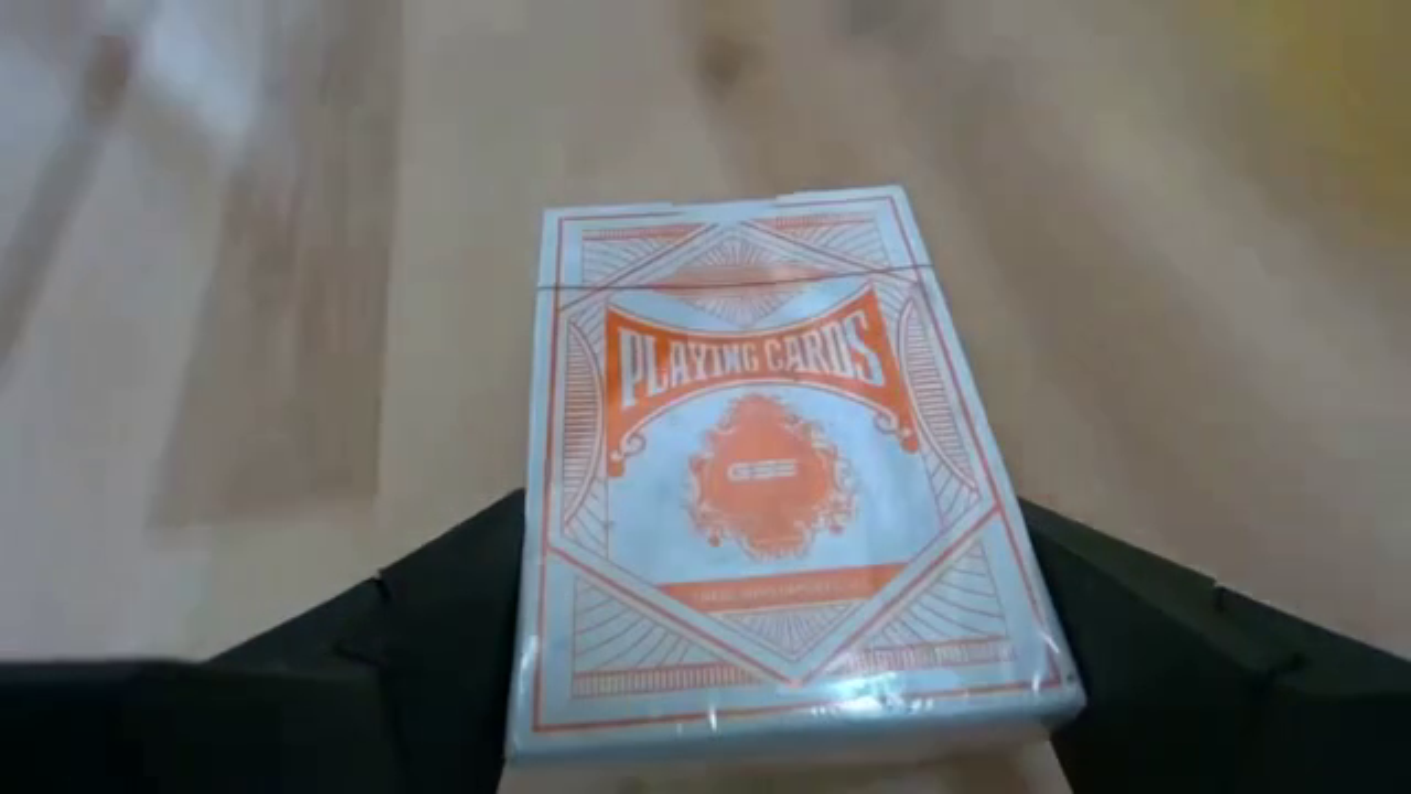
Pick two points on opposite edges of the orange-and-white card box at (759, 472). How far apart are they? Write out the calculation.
Physical size ≈ 6.0 cm
Edge pixels: (531, 483), (1000, 461)
Apparent size = √((1000 - 531)² + (483 - 461)²) = 470 px
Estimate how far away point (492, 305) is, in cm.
16.6
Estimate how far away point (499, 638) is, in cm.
8.2
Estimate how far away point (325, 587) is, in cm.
13.1
